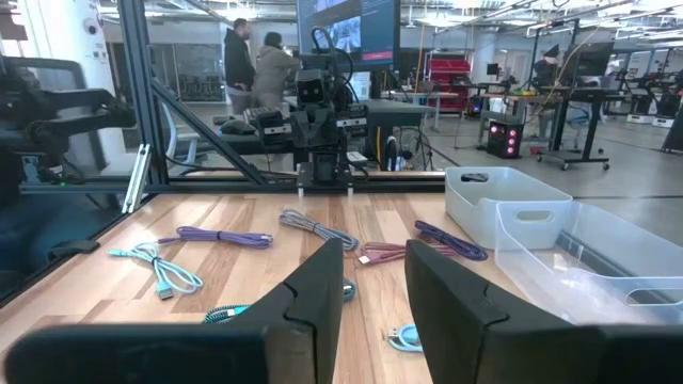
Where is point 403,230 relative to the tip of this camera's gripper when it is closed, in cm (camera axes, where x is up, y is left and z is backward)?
(-3.8, -9.1, -48.6)

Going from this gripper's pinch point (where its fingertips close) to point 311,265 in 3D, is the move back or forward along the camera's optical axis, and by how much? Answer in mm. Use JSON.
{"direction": "back", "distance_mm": 23}

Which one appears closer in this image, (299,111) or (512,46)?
(299,111)

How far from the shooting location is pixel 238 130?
3.560ft

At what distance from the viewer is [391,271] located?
47.2cm

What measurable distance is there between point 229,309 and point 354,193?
0.452m

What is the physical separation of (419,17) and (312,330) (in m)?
5.260

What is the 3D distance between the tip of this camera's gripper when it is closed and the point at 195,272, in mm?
413

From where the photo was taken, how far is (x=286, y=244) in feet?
1.768

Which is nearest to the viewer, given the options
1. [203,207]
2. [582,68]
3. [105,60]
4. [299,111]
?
[299,111]

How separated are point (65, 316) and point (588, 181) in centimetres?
437.0

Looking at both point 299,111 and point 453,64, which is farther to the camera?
point 453,64

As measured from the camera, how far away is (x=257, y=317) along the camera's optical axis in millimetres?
61

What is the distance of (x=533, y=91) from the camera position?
174.16 inches

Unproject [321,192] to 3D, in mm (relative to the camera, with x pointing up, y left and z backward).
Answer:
(11, 49, -771)

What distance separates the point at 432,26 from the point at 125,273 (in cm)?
507.2

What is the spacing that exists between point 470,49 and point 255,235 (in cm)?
508.0

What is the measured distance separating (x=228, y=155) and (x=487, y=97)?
14.633 ft

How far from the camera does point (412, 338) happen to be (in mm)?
345

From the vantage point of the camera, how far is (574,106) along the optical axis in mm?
4339

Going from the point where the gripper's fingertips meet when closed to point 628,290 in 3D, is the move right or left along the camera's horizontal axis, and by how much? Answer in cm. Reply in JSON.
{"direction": "right", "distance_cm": 25.1}

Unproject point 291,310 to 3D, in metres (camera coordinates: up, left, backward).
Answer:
(-0.020, 0.009, -0.064)

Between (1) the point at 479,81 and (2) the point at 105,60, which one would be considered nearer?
(2) the point at 105,60

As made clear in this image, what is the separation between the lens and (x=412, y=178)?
2.768 feet

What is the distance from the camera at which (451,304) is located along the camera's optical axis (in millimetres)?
72

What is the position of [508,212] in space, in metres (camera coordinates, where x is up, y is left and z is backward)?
(-0.021, -0.231, -0.492)

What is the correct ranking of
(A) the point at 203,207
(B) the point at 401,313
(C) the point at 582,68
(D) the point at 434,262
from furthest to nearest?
(C) the point at 582,68 → (A) the point at 203,207 → (B) the point at 401,313 → (D) the point at 434,262
